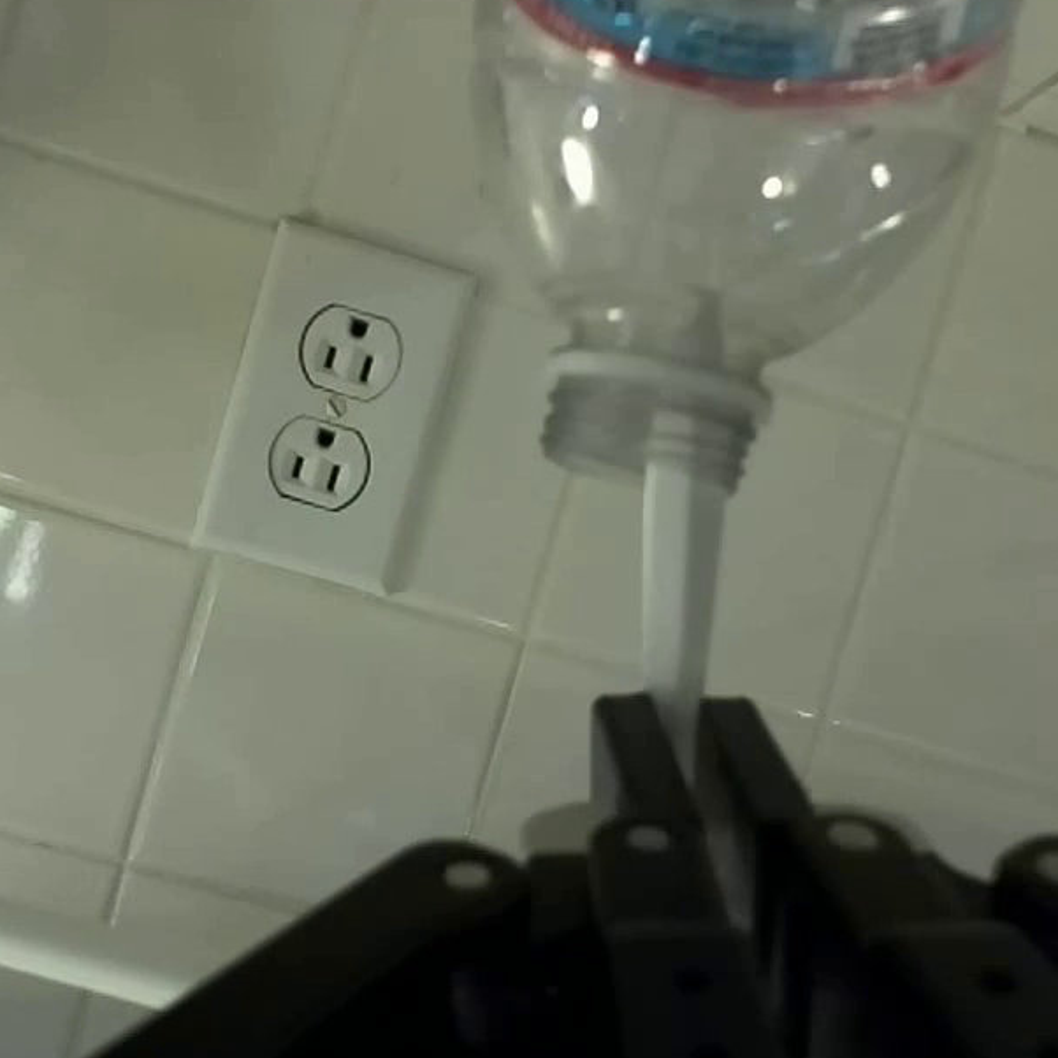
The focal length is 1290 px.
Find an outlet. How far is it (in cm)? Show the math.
Position in the image: (334, 405)
Endpoints: (296, 569), (384, 248)
Apparent size = √((384 - 296)² + (569 - 248)²) = 333 px
Actual size ≈ 11.1 cm
Distance from the camera = focal length × actual size / apparent size = 1290 × 11.1 / 333 = 43.0 cm
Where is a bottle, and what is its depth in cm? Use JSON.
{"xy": [717, 204], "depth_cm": 15.1}
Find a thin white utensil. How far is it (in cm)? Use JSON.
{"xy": [682, 573], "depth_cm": 16.5}
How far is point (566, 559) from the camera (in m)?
0.447
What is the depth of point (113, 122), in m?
0.423
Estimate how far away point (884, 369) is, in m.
0.453
